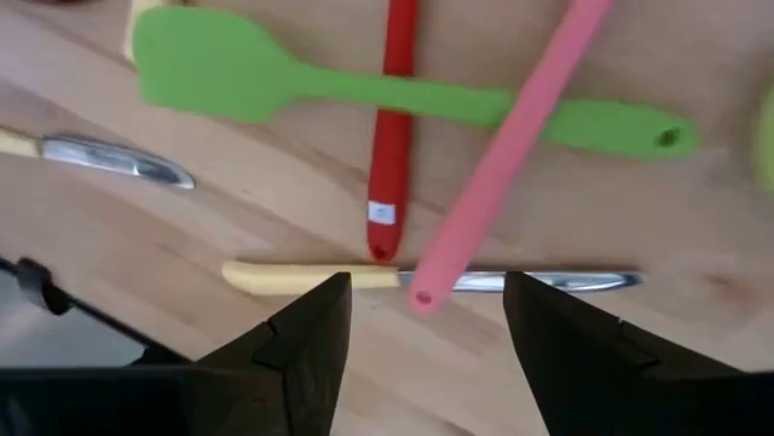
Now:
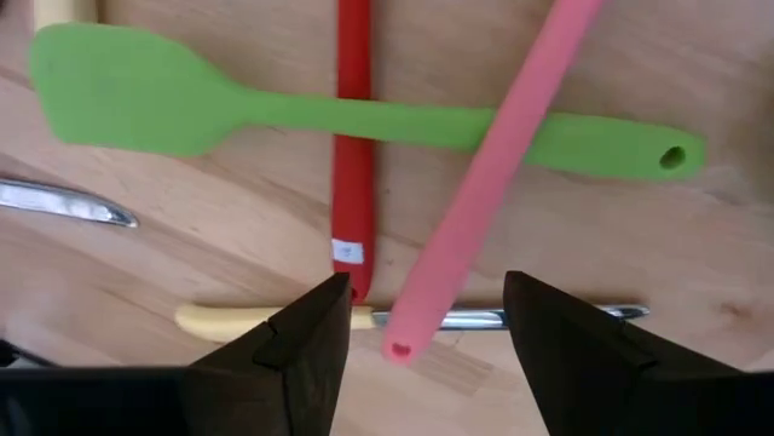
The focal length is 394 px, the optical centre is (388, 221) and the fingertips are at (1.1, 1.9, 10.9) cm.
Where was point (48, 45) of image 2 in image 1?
[150, 25]
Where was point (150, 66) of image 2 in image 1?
[230, 43]
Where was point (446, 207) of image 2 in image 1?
[468, 179]
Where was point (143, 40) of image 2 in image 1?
[225, 21]
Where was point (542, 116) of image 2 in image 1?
[554, 103]
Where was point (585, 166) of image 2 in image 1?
[593, 143]
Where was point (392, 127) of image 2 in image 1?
[427, 104]
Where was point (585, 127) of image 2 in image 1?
[594, 108]
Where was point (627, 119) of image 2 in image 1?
[629, 103]
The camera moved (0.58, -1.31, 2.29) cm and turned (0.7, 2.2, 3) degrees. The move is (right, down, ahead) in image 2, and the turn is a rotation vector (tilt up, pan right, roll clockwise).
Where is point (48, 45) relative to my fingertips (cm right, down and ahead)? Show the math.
Match in image 1: (150, 25)
Lens distortion: small
Without the rotation = (150, 25) rotated by (-0.7, -2.2, -3) degrees = (120, 40)
Shift in x = 120 − 48 = 72 px
Pixels from centre = 120 − 388 = -268 px
Depth = (focal length × move right − pixels from centre × move ahead) ÷ shift = (394 × 0.58 − (-268) × 2.29) ÷ 72 = (228.52 − (-613.72)) ÷ 72 = 842.24 ÷ 72 = 11.7 cm
Right of the camera = (x − centre x) × depth ÷ focal length = (48 − 388) × 11.7 ÷ 394 = -10.1 cm
Down from the camera = (y − centre y) × depth ÷ focal length = (45 − 221) × 11.7 ÷ 394 = -5.2 cm
From the fingertips = (right, down, depth) − fingertips = (-10.1, -5.2, 11.7) − (1.1, 1.9, 10.9) = (-11.2, -7.1, 0.8) cm
Between the fingers? no
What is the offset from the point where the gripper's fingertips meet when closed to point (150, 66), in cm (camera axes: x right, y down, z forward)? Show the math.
Match in image 1: (230, 43)
Lens distortion: small
Without the rotation = (230, 43) rotated by (-0.7, -2.2, -3) degrees = (204, 55)
Shift in x = 204 − 150 = 54 px
Pixels from centre = 204 − 388 = -184 px
Depth = (focal length × move right − pixels from centre × move ahead) ÷ shift = (394 × 0.58 − (-184) × 2.29) ÷ 54 = (228.52 − (-421.36)) ÷ 54 = 649.88 ÷ 54 = 12.0 cm
Right of the camera = (x − centre x) × depth ÷ focal length = (150 − 388) × 12.0 ÷ 394 = -7.2 cm
Down from the camera = (y − centre y) × depth ÷ focal length = (66 − 221) × 12.0 ÷ 394 = -4.7 cm
From the fingertips = (right, down, depth) − fingertips = (-7.2, -4.7, 12.0) − (1.1, 1.9, 10.9) = (-8.3, -6.6, 1.1) cm
Between the fingers? no
